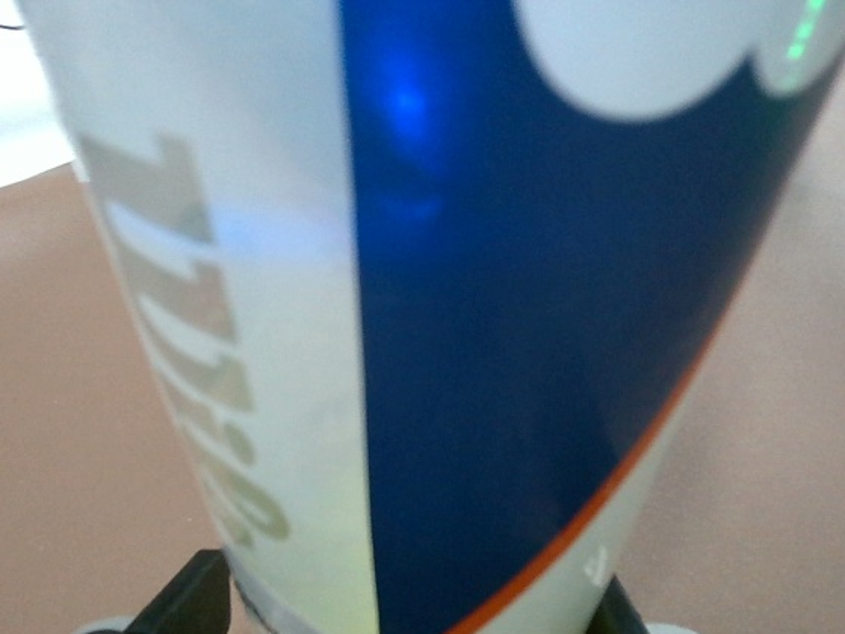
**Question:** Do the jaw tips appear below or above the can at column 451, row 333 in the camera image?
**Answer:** In the camera image, the jaw tips are below the can at column 451, row 333.

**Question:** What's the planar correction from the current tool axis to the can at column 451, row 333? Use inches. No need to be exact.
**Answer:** Roughly 0 inches right and 3 inches up.

